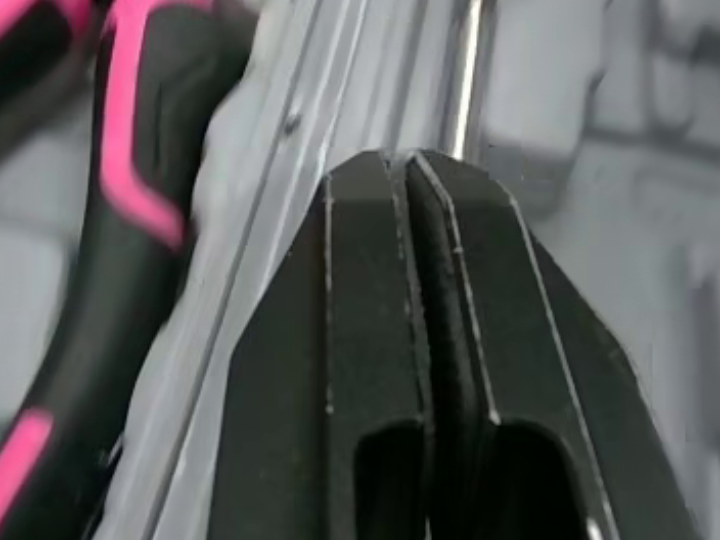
The surface at column 475, row 416 or the pliers located at column 170, row 107: which one is farther away from the camera? Answer: The pliers located at column 170, row 107
How far is the pliers located at column 170, row 107 away from the surface at column 377, row 293? Round it. Answer: 0.06 meters
what's the real distance the surface at column 164, row 205 to the surface at column 475, row 416
Round it. Answer: 0.06 meters
